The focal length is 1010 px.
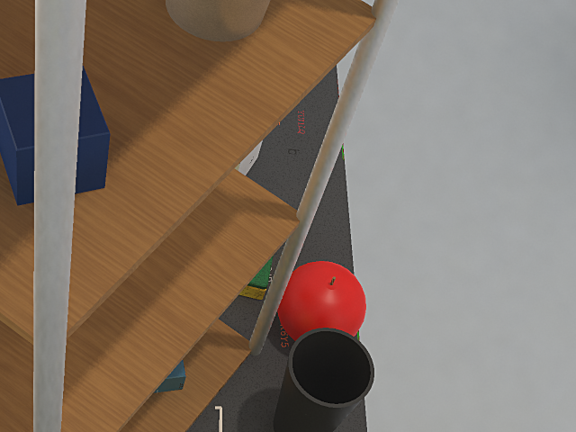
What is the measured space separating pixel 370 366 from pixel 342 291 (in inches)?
3.88

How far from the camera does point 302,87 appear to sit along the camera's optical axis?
0.515 m

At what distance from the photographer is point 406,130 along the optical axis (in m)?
2.131

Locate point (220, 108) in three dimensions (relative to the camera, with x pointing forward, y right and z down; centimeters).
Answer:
(49.5, -3.3, -5.3)

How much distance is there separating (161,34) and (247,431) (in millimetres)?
418

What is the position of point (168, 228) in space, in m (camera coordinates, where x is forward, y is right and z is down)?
(0.448, -0.053, 0.005)

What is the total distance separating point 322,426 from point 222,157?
1.169 feet

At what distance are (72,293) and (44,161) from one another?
134mm

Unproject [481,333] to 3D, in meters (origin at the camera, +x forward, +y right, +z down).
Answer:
(1.874, 0.359, 0.217)

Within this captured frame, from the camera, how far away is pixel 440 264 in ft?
6.387

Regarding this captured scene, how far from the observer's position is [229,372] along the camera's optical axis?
852mm

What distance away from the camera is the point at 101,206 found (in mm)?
447

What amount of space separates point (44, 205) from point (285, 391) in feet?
1.587

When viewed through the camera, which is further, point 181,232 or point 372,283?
point 372,283

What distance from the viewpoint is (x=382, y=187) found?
6.654ft

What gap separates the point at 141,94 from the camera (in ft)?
1.608

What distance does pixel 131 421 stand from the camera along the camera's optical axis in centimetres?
80.9

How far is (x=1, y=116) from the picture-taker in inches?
16.73

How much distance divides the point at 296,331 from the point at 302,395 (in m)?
0.115
